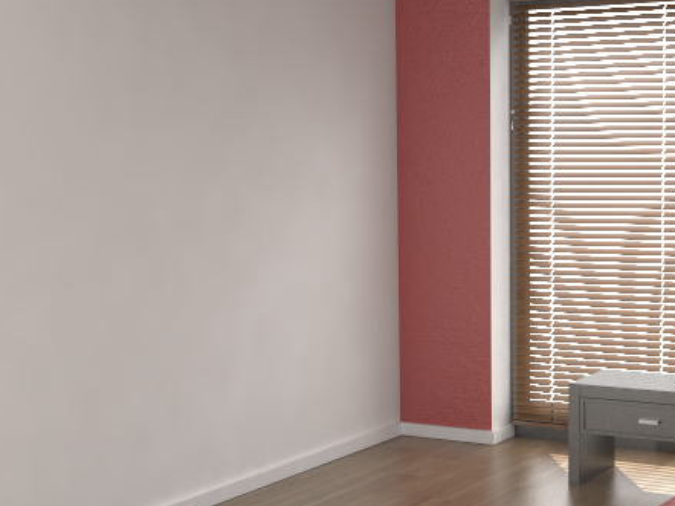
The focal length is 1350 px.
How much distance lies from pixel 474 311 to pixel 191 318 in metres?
1.63

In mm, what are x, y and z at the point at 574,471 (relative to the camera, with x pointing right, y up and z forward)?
(980, -902, 5518)

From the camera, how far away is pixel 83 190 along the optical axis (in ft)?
15.5

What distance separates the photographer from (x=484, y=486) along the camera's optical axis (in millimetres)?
5529

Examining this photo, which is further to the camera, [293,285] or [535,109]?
[535,109]

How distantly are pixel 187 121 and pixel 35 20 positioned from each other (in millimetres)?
822

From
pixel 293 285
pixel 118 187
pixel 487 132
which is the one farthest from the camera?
pixel 487 132

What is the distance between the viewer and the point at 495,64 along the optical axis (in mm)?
6246

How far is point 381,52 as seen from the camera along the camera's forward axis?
635 centimetres

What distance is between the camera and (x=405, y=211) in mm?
6497

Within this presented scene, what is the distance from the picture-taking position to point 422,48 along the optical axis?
6385mm

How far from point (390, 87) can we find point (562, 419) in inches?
69.5

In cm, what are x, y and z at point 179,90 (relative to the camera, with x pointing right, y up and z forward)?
(-59, 60, 514)

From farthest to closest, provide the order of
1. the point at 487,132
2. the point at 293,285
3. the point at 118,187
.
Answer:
the point at 487,132, the point at 293,285, the point at 118,187

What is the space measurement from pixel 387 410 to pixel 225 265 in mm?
1465

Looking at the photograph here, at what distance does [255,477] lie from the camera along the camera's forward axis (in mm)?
5574

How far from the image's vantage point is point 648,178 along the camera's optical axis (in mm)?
6068

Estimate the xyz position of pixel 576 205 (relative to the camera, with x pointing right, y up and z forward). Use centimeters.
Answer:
(110, 22, 620)

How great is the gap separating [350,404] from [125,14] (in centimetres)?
218

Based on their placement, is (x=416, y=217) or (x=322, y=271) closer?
(x=322, y=271)

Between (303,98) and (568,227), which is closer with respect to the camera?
(303,98)

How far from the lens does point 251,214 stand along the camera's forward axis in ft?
18.2

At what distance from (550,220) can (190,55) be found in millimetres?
1981
